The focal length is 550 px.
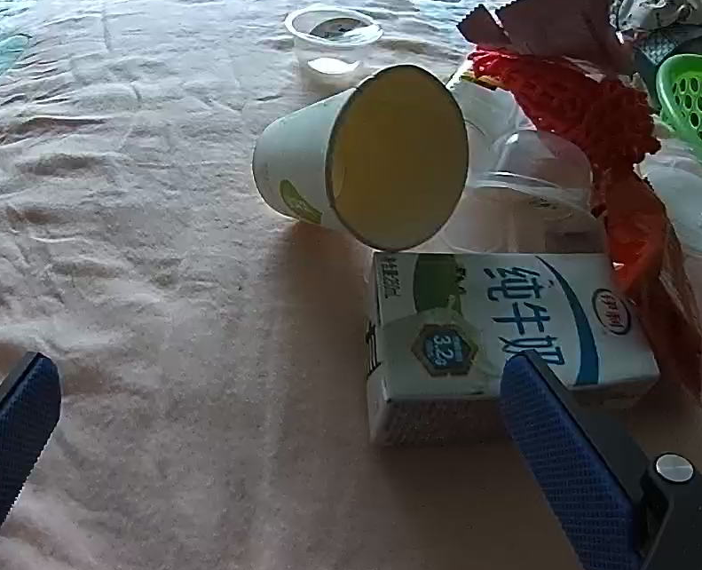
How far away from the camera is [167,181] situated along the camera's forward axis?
0.29 m

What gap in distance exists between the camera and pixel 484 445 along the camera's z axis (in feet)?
0.68

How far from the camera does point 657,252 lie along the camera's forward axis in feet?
0.66

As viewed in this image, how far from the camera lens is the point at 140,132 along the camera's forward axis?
0.31m

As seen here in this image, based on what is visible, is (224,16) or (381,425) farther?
(224,16)

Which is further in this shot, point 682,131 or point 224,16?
point 224,16

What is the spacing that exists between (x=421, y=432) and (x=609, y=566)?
12.2cm

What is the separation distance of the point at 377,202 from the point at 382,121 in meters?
0.03

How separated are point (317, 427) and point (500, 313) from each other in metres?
0.08

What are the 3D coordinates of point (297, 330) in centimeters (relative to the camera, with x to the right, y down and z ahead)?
(-2.2, 2.0, 23.3)

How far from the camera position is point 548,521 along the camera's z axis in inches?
7.38

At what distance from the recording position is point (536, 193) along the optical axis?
9.00 inches

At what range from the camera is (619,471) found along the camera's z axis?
0.08 metres

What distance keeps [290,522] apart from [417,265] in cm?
10.5

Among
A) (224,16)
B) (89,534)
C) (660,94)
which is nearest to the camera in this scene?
(89,534)

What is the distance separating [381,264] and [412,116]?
0.06 metres

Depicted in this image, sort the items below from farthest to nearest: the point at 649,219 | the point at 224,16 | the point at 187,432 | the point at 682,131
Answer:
the point at 224,16 → the point at 682,131 → the point at 649,219 → the point at 187,432

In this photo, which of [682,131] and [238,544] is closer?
[238,544]

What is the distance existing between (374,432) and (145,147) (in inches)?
8.51

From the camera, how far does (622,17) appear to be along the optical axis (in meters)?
0.99

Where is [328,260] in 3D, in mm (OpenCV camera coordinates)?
(-10, -12, 259)

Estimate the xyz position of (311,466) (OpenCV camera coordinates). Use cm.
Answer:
(-1.3, 6.8, 19.6)

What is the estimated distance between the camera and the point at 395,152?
21.4 centimetres
